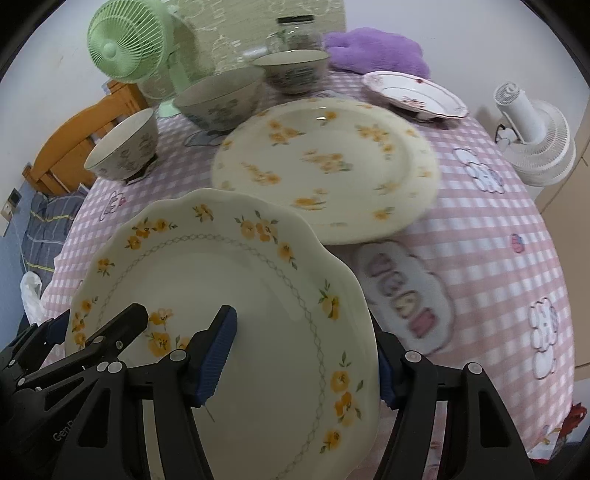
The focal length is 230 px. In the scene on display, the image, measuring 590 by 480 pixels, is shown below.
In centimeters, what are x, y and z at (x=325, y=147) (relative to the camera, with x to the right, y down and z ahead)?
(3.4, -11.1, 21.8)

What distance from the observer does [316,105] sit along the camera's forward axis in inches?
8.84

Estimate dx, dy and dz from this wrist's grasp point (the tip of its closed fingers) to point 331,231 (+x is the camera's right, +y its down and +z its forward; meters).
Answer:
(0.023, -0.050, 0.009)

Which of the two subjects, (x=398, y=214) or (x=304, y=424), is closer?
(x=304, y=424)

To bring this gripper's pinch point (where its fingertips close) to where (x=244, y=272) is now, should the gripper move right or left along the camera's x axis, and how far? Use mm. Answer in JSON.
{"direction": "left", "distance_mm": 29}

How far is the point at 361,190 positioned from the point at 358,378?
6.01 inches

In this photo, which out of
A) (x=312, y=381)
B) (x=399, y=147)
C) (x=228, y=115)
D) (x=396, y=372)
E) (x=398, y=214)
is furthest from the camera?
(x=228, y=115)

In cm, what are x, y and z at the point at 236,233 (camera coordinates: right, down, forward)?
(-3.4, -1.2, 13.2)

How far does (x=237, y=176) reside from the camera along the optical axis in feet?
0.579

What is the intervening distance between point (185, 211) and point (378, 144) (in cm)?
19.3

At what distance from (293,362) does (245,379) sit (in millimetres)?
30

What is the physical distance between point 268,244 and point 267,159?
127 mm

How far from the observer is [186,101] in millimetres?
235

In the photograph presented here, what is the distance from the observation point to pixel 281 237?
11.7 centimetres

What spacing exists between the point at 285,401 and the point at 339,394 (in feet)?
0.102

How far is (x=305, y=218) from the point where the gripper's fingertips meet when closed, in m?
0.061

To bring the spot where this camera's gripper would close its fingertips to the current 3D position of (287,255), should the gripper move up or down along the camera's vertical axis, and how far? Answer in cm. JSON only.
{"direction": "up", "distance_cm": 3.5}

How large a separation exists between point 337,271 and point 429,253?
0.352 feet

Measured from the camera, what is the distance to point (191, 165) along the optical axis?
0.809ft

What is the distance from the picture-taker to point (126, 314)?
10.7 cm

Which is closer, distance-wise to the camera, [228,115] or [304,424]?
[304,424]

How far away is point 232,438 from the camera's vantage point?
93 mm

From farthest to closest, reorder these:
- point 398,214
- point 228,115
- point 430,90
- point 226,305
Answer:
point 430,90 > point 228,115 > point 398,214 > point 226,305

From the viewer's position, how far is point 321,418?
84mm

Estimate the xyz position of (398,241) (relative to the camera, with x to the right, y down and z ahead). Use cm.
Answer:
(8.3, -0.9, 16.6)

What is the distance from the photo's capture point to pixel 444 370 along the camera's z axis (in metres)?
0.066
